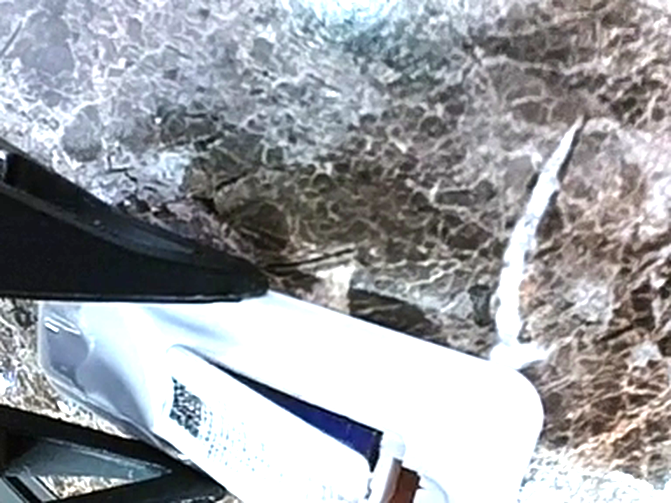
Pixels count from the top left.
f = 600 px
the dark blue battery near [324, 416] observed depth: 4.3 in
